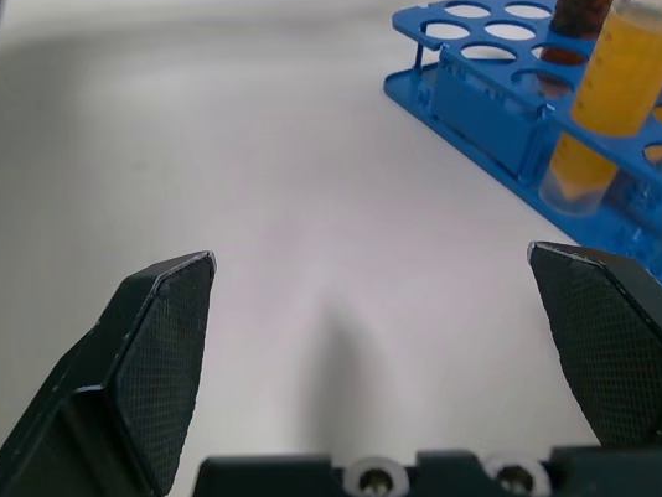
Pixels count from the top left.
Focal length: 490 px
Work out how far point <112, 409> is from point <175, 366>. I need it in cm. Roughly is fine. 2 cm
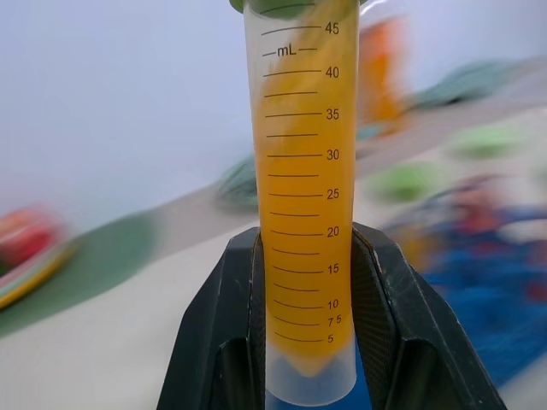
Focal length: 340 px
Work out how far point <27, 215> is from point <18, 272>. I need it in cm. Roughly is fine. 12 cm
